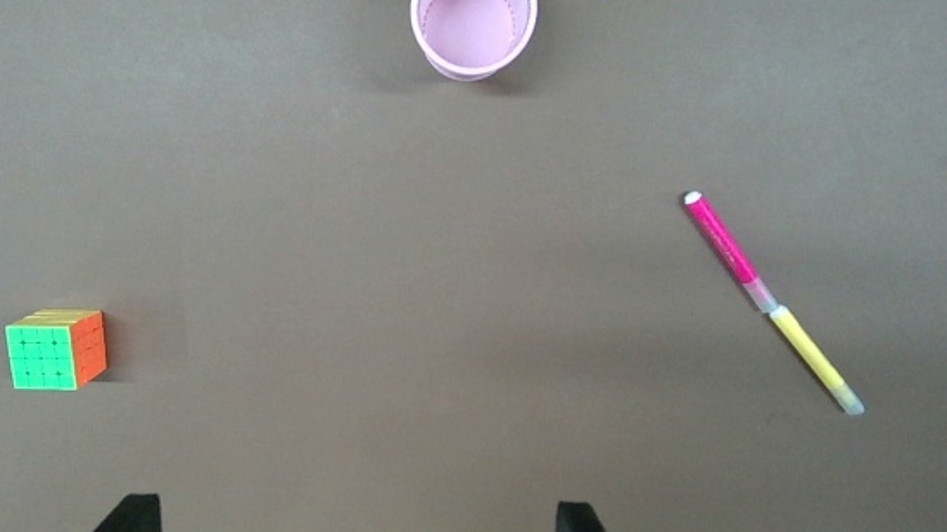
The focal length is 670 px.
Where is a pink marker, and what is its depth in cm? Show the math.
Position in the image: (697, 202)
Opposite edges: (689, 192), (771, 311)
Size in the image = sqrt((771 - 689)^2 + (311 - 192)^2) = 145 px
Real size ≈ 13.5 cm
Distance = focal length * real size / size in the image = 670 * 13.5 / 145 = 62.4 cm
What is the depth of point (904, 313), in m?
0.602
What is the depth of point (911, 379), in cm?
61.4
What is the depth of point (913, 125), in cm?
56.8
